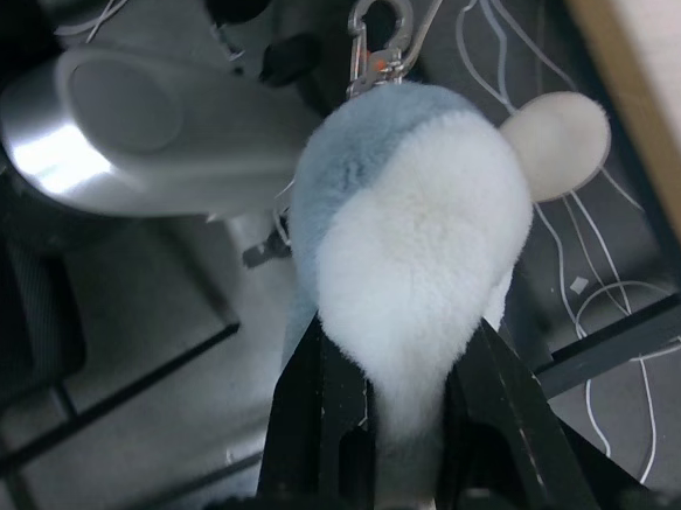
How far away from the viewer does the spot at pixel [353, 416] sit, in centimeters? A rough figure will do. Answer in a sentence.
The spot at pixel [353, 416] appears at a camera distance of 6cm.

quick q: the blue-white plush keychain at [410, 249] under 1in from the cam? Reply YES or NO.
NO

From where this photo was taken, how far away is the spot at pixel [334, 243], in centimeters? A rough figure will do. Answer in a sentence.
Measured from the camera, the spot at pixel [334, 243] is 7cm away.

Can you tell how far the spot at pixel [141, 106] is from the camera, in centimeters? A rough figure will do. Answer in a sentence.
The depth of the spot at pixel [141, 106] is 26cm.

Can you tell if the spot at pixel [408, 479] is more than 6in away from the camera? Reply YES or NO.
NO

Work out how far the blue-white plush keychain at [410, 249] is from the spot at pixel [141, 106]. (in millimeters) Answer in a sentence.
The Euclidean distance from the blue-white plush keychain at [410, 249] to the spot at pixel [141, 106] measures 252mm.

